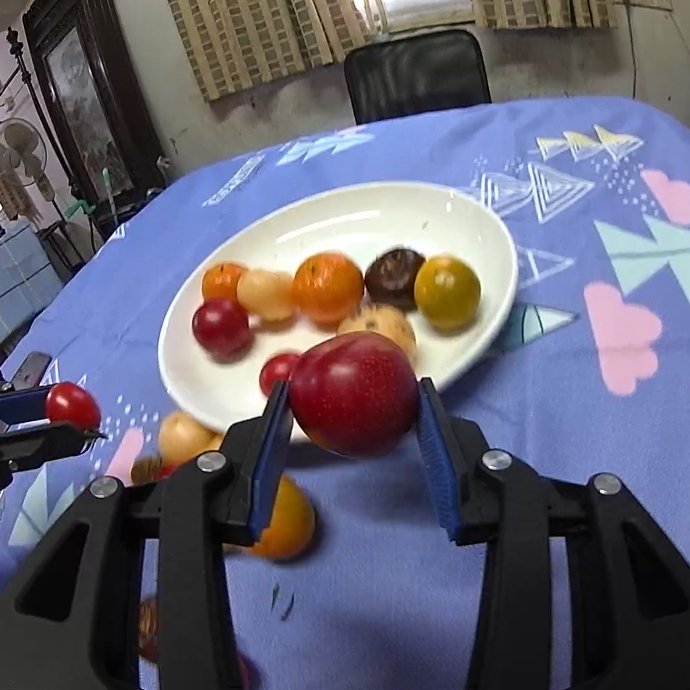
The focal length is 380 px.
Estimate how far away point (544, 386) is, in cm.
17.8
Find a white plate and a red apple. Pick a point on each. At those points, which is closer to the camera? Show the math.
White plate: pixel (489, 235), depth ≈ 25.0 cm
Red apple: pixel (355, 403), depth ≈ 10.2 cm
Depths: 10.2 < 25.0
Closer to the camera: red apple
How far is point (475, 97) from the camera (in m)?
0.97
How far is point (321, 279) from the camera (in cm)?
23.3
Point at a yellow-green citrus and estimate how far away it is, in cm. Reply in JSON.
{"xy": [447, 292], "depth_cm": 20.0}
